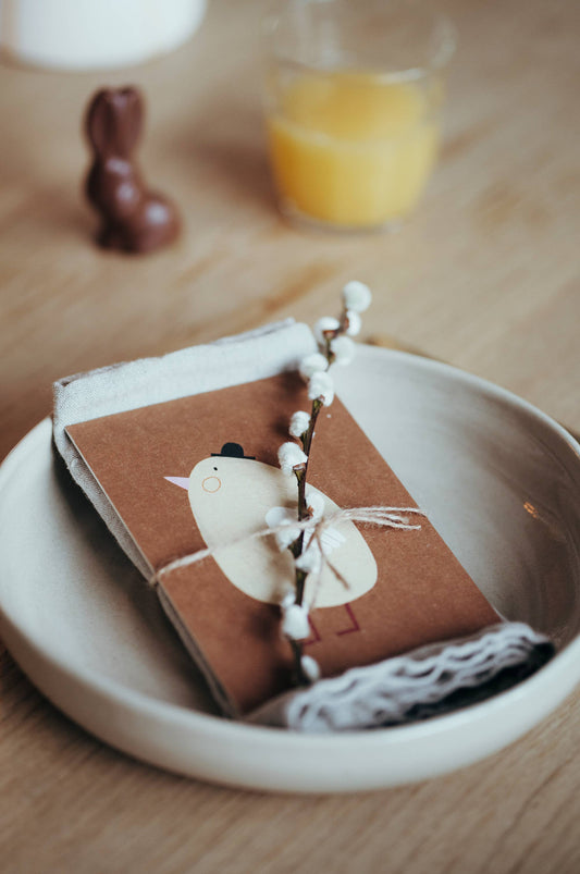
> How far away does the folded napkin at (161, 389) sit from the point where this was shot? No need to be exact. Tell me briefly.
Somewhere near 493 millimeters.
> Q: distance between the folded napkin at (161, 389) and the surface at (473, 654)? No need to be exact. Tell me briefly.
approx 155 millimeters
> What's the range from the camera to the chocolate bunny at (123, 177)? No need to be exact. Tell me briefly.
I'd say 675 millimeters.
> Which of the brown paper wrapped card at (233, 496) or the surface at (360, 149) is the shorter distance from the camera? Tell me briefly.
Looks like the brown paper wrapped card at (233, 496).
> Tell me how far into the scene the twine string at (305, 526) sits, measured from the camera. No need to be exact. Tell me briefly.
The camera is 444 millimeters from the twine string at (305, 526).
> How much distance separates the camera from the surface at (473, 654)? No need to be exact. Tell me briefly.
Close to 414 millimeters.
